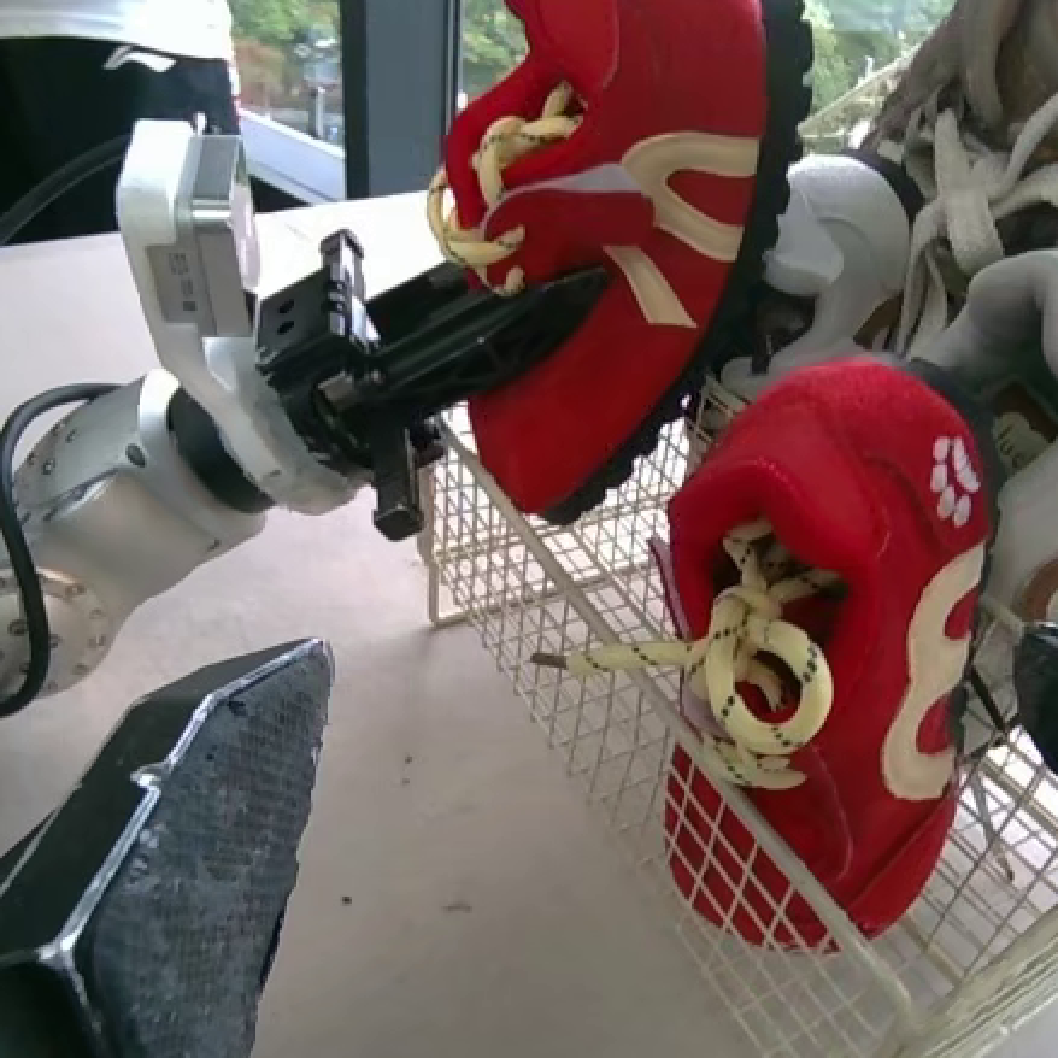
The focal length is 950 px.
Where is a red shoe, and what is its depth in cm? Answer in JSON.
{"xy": [632, 150], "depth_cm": 21.1}
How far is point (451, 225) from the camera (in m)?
0.24
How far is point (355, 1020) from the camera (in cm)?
26.4
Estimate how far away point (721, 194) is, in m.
0.22
